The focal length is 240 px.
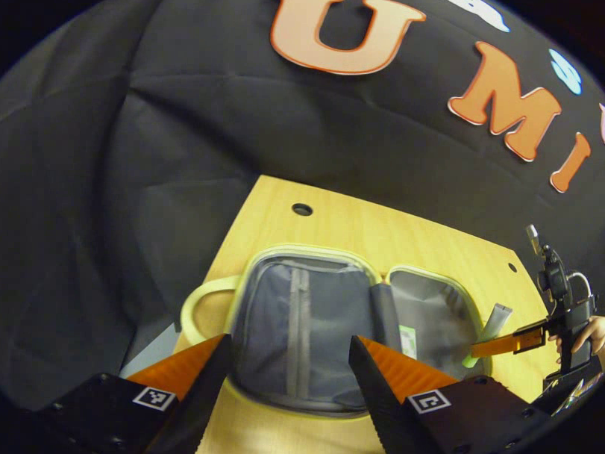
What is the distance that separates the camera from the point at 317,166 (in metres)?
0.661

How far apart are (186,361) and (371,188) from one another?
702 mm

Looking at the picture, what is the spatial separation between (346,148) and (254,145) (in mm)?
252

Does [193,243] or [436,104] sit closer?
[436,104]

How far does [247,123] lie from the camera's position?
0.561 metres

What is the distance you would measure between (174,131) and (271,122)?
0.888ft

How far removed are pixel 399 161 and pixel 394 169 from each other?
0.102 feet

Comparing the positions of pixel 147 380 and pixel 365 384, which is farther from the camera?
pixel 365 384

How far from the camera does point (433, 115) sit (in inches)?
18.97

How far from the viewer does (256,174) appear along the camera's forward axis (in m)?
0.697

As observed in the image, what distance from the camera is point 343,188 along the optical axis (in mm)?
714

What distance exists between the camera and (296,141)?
0.603 m

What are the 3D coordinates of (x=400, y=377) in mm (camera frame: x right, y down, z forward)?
(50, 84, 89)

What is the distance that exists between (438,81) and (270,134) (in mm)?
463

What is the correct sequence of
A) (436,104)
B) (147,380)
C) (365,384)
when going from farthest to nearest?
(436,104) → (365,384) → (147,380)

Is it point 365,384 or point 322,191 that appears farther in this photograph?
point 322,191

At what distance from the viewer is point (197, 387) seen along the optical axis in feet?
0.252

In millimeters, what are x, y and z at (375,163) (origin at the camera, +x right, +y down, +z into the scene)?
(208, -207, 635)

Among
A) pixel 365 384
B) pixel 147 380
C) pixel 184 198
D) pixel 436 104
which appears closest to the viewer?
pixel 147 380

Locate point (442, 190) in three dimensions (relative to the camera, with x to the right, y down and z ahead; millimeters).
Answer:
(446, -137, 664)

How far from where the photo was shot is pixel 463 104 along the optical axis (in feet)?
1.359

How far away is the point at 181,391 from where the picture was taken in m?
0.070

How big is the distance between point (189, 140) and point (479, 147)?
827mm
